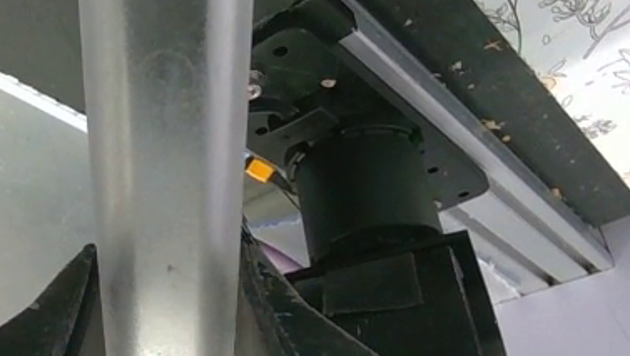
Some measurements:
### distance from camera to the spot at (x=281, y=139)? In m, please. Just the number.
0.36

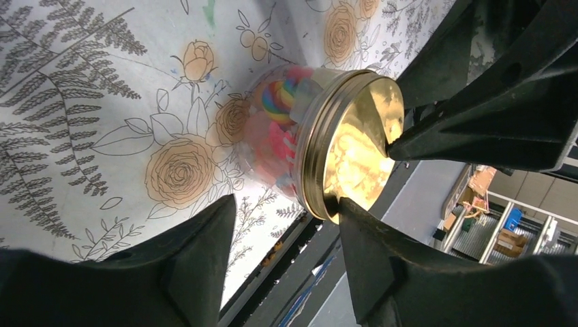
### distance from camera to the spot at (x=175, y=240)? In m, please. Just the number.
0.09

